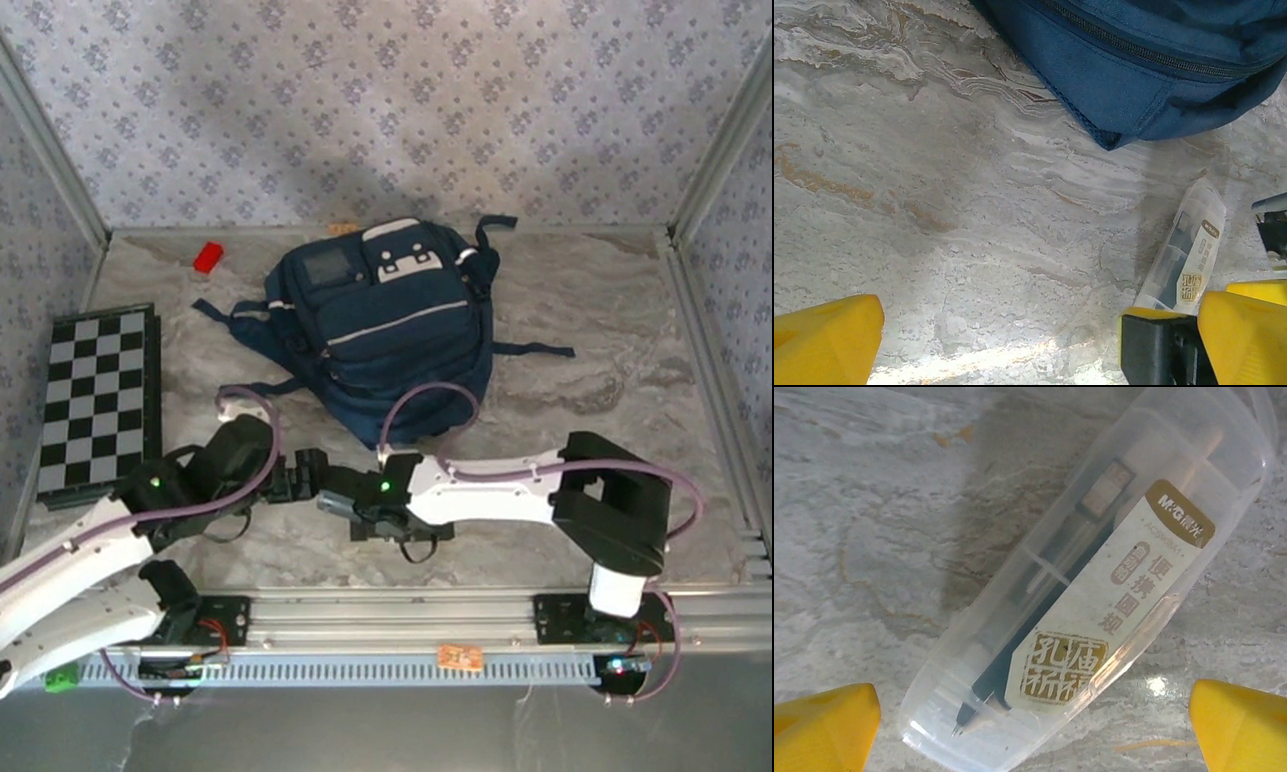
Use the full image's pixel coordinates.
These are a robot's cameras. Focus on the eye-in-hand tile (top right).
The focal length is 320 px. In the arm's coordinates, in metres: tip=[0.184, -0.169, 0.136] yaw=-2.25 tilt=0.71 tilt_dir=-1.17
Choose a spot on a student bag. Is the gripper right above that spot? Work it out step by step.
Student bag: at (1159, 72)
Going straight down, the gripper lands at: (969, 275)
Gap right in the image ~ 0.095 m
Gap up in the image ~ 0.121 m
Image right, in the arm's axes = (cos(yaw), sin(yaw)) = (cos(-2.25), sin(-2.25)) = (-0.628, -0.778)
Image up, in the arm's axes = (-sin(yaw), cos(yaw)) = (0.778, -0.628)
Move = gap right * image right + gap up * image up = 0.095 * (-0.628, -0.778) + 0.121 * (0.778, -0.628) = (0.034, -0.150) m
Goal = tip + move = (0.184, -0.169) + (0.034, -0.150) = (0.218, -0.319) m
Distance to move = sqrt(0.034**2 + (-0.150)**2) = 0.154 m
Lined up (within 0.02 m)? 0.154 >= 0.02, so no
